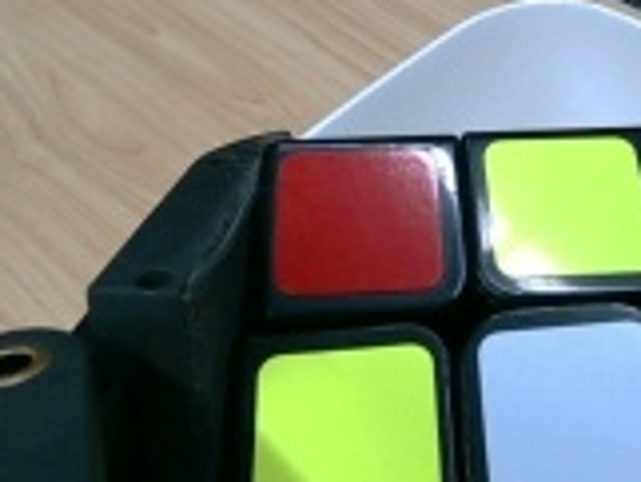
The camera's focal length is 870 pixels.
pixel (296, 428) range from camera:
7.8 cm
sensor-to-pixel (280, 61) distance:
48.2 cm
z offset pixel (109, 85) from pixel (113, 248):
7.3 cm
